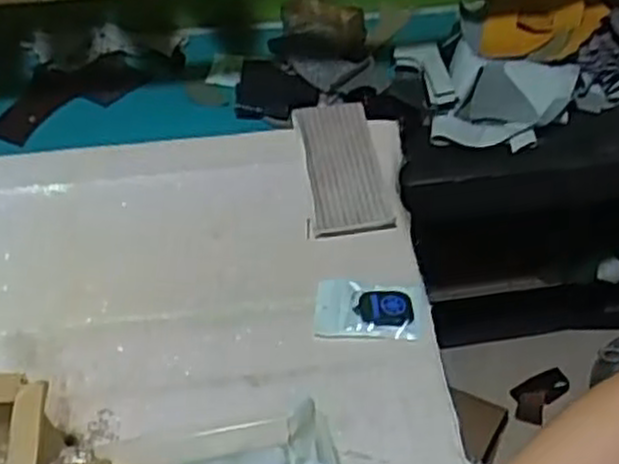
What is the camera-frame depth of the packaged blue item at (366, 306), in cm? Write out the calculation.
Edges: (314, 308), (418, 310)
Real span across the line of sight ≈ 9.6 cm
Span in the image = √((418 − 314)² + (310 − 308)²) = 104 px
Focal length ≈ 790 px
Distance = focal length × real span / span in the image = 790 × 9.6 / 104 = 72.9 cm
